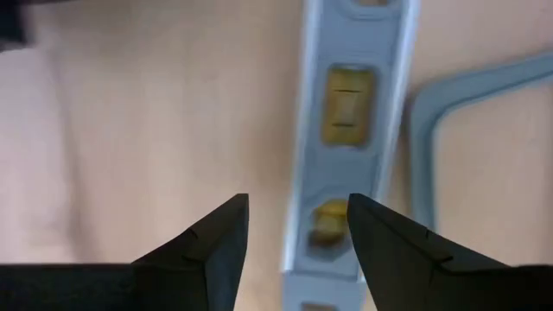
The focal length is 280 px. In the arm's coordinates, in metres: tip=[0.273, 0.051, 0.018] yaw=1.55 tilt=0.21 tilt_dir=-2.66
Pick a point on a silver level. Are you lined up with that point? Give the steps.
Silver level: pixel (346, 130)
Spot straight below the gripper: (305, 194)
Offset right in the image ≈ 0.016 m
Offset up in the image ≈ 0.029 m
Image right, in the arm's axes = (cos(yaw), sin(yaw)) = (cos(1.55), sin(1.55)) = (0.021, 1.000)
Image up, in the arm's axes = (-sin(yaw), cos(yaw)) = (-1.000, 0.021)
Move = offset right × image right + offset up × image up = 0.016 × (0.021, 1.000) + 0.029 × (-1.000, 0.021) = (-0.029, 0.017) m
Goal = tip + move = (0.273, 0.051) + (-0.029, 0.017) = (0.244, 0.068) m
Distance to move = √((-0.029)² + 0.017²) = 0.034 m
Lined up (within 0.02 m)? 0.034 ≥ 0.02, so no
